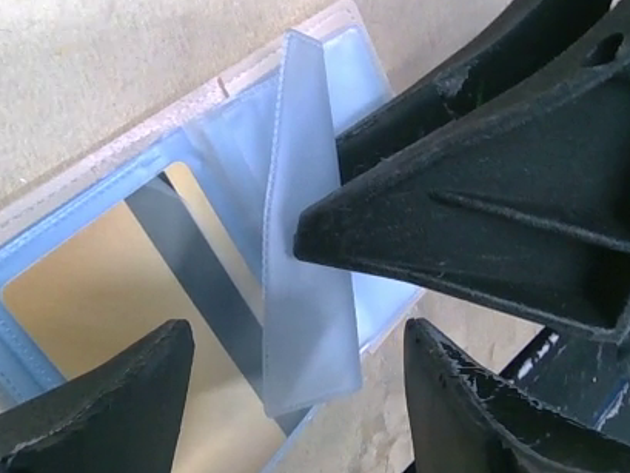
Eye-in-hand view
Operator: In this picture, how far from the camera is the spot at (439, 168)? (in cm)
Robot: About 13.5 cm
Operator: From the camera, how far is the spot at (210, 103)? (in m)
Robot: About 0.167 m
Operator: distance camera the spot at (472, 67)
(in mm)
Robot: About 164 mm
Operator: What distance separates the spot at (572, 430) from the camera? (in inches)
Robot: About 3.1 in
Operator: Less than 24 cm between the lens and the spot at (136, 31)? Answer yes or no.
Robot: Yes
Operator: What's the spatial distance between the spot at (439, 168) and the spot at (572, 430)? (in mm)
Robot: About 69 mm
